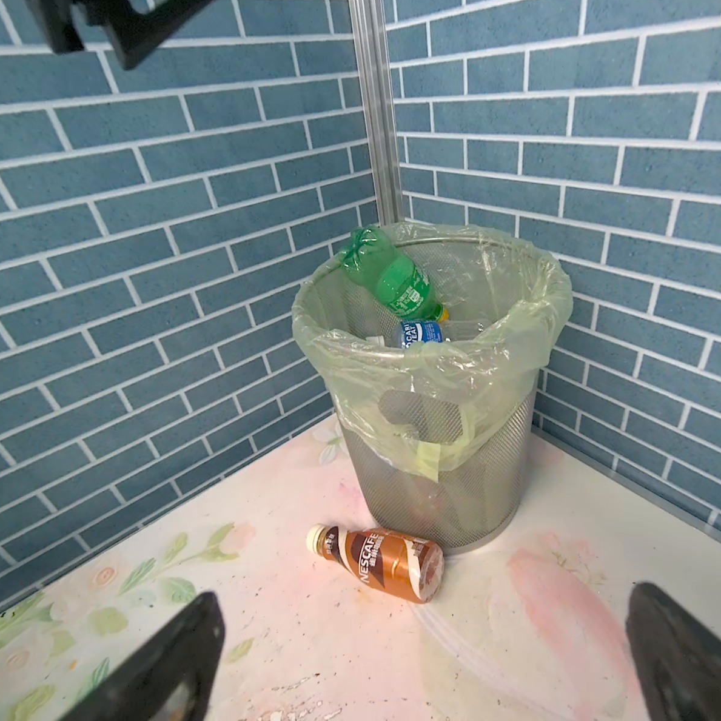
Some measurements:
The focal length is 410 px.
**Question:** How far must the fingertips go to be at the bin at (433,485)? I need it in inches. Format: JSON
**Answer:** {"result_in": 13}

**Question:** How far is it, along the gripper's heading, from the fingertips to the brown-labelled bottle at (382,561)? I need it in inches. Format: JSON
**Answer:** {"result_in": 10}

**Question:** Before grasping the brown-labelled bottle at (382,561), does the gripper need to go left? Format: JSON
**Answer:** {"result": true}

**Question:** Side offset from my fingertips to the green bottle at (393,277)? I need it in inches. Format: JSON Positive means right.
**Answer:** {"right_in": -1}

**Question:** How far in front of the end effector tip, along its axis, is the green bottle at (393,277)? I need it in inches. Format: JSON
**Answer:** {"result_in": 17}

